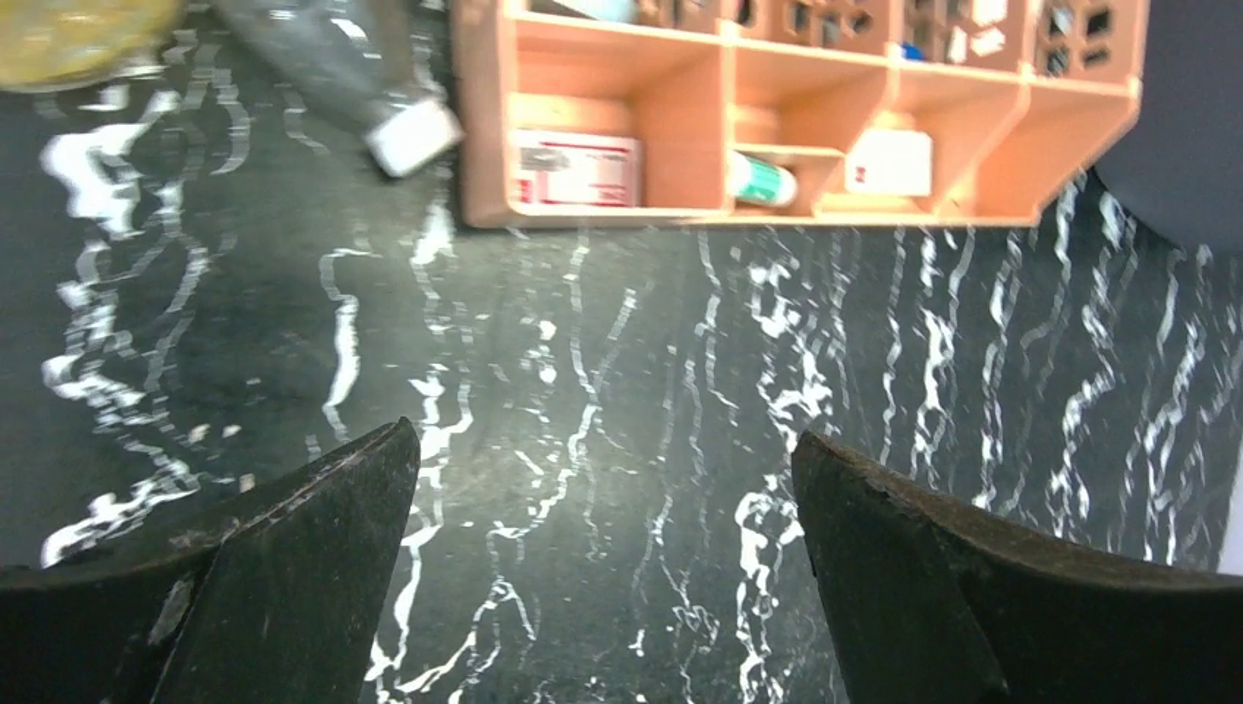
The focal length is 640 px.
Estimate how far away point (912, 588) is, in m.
0.087
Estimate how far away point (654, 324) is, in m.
0.332
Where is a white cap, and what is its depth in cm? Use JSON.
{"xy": [421, 131], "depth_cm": 23.9}
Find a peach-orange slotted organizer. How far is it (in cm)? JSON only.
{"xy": [765, 79], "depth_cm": 27.4}
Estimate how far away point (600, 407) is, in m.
0.326
